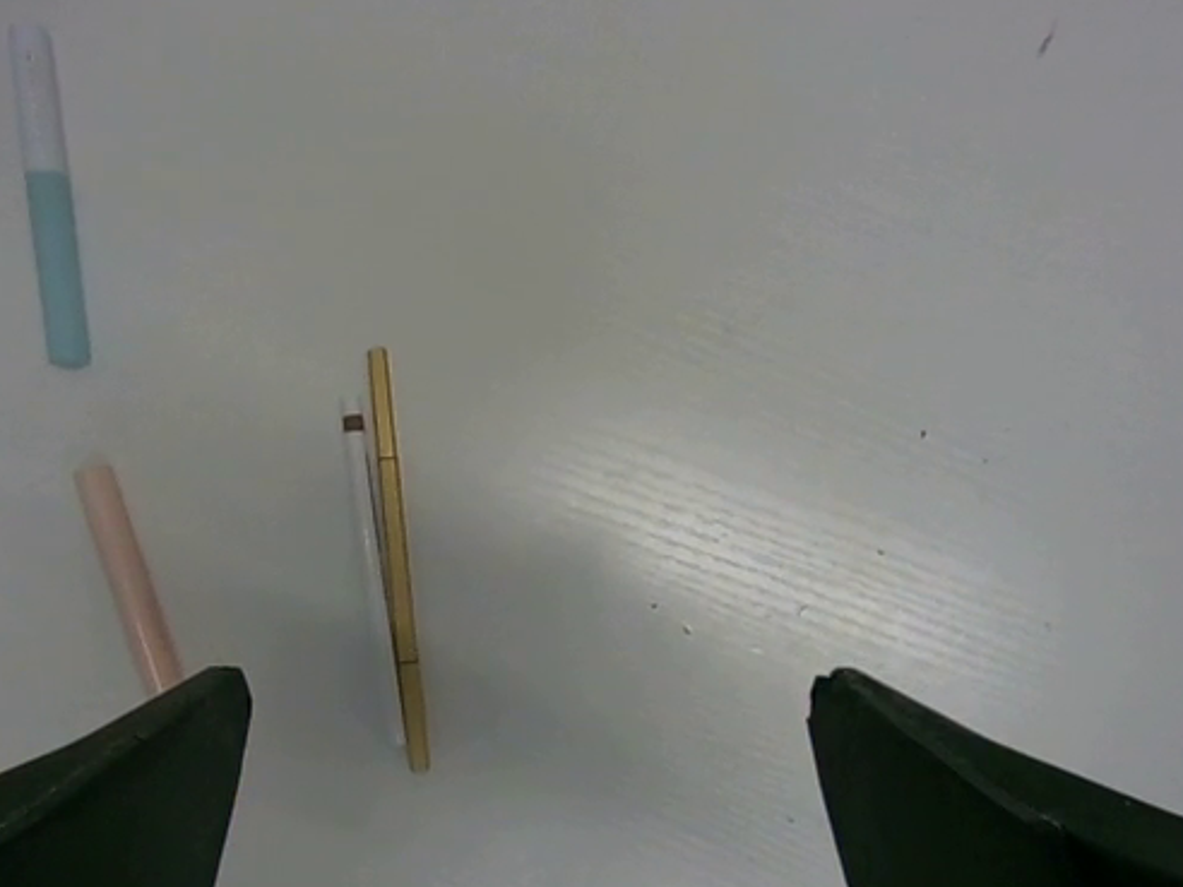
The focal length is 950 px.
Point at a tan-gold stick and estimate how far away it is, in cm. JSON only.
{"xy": [390, 481], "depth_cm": 33.8}
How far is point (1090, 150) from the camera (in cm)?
33.1
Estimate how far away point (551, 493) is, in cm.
33.9
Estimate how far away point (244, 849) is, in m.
0.345
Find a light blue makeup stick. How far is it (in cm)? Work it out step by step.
Position in the image: (42, 140)
Opposite edges: (28, 27), (71, 368)
Span in the image = sqrt((71 - 28)**2 + (368 - 27)**2) = 344 px
Real span ~ 12.6 cm
Distance from the camera = focal length * real span / span in the image = 950 * 12.6 / 344 = 34.8 cm
